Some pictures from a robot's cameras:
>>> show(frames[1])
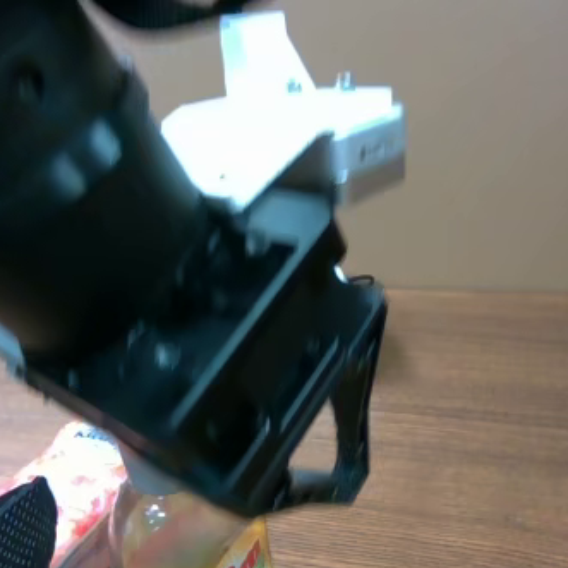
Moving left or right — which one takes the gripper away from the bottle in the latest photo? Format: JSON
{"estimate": "right"}
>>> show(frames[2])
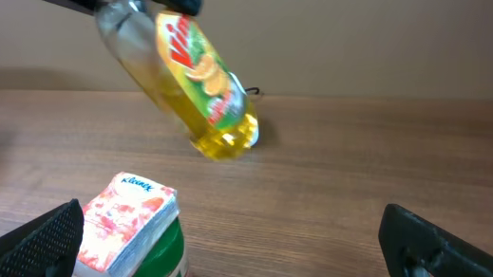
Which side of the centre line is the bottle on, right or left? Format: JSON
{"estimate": "left"}
